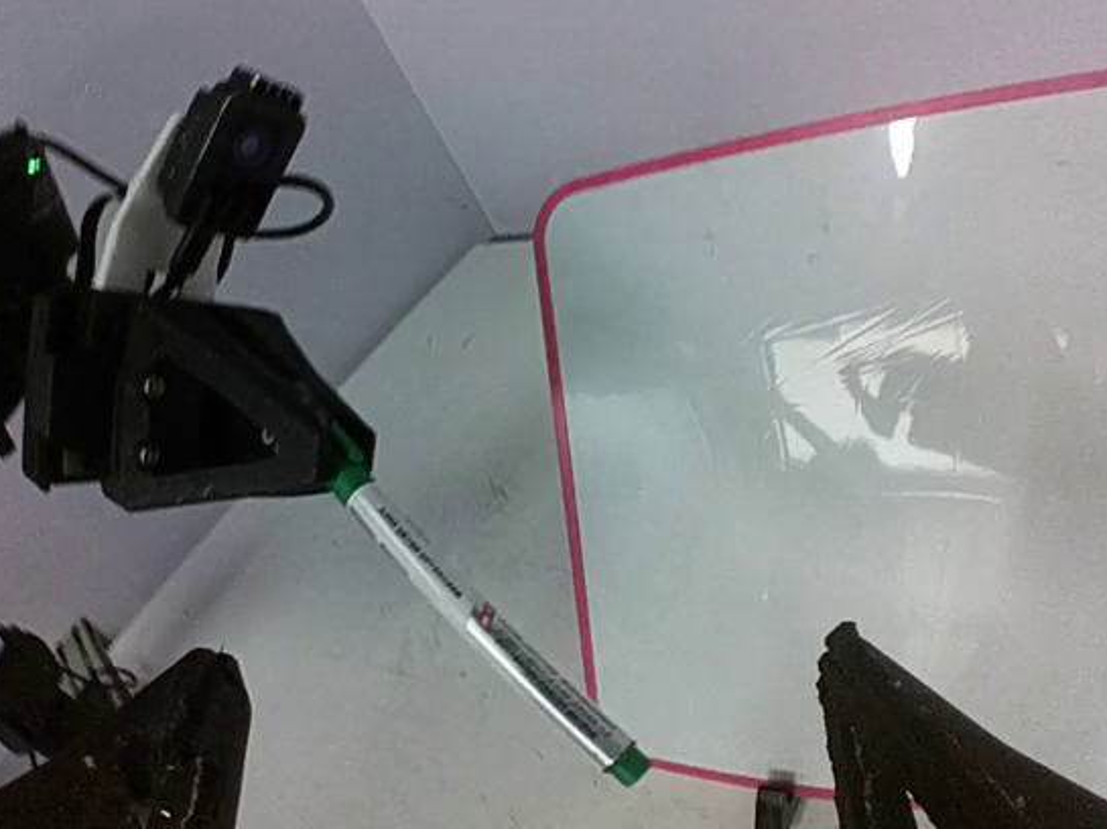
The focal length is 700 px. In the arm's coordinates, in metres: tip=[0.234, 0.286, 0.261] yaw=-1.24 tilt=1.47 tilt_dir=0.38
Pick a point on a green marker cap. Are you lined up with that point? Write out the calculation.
Green marker cap: at (632, 762)
Going straight down, the gripper lands: below the image
Error right in the image ≈ -0.008 m
Error up in the image ≈ 0.014 m
Image right, in the arm's axes = (cos(yaw), sin(yaw)) = (cos(-1.24), sin(-1.24)) = (0.325, -0.946)
Image up, in the arm's axes = (-sin(yaw), cos(yaw)) = (0.946, 0.325)
Move = error right × image right + error up × image up = -0.008 × (0.325, -0.946) + 0.014 × (0.946, 0.325) = (0.011, 0.012) m
New position = tip + move = (0.234, 0.286) + (0.011, 0.012) = (0.245, 0.298) m
Distance to move = √(0.011² + 0.012²) = 0.016 m
Lined up (within 0.02 m)? 0.016 < 0.02, so yes
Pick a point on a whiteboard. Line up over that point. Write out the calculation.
Whiteboard: at (872, 380)
Going straight down, the gripper lands: below the image
Error right in the image ≈ 0.092 m
Error up in the image ≈ 0.135 m
Image right, in the arm's axes = (cos(yaw), sin(yaw)) = (cos(-1.24), sin(-1.24)) = (0.325, -0.946)
Image up, in the arm's axes = (-sin(yaw), cos(yaw)) = (0.946, 0.325)
Move = error right × image right + error up × image up = 0.092 × (0.325, -0.946) + 0.135 × (0.946, 0.325) = (0.158, -0.043) m
New position = tip + move = (0.234, 0.286) + (0.158, -0.043) = (0.392, 0.243) m
Distance to move = √(0.158² + (-0.043)²) = 0.164 m
Lined up to begin with (within 0.02 m)? 0.164 ≥ 0.02, so no
